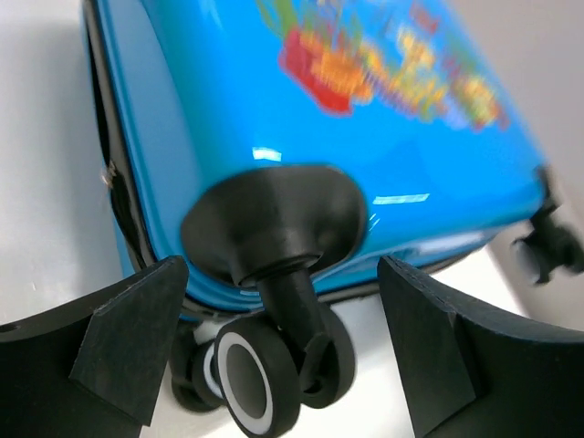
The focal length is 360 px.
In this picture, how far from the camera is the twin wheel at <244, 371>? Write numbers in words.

seventeen centimetres

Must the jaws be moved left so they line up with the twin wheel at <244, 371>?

yep

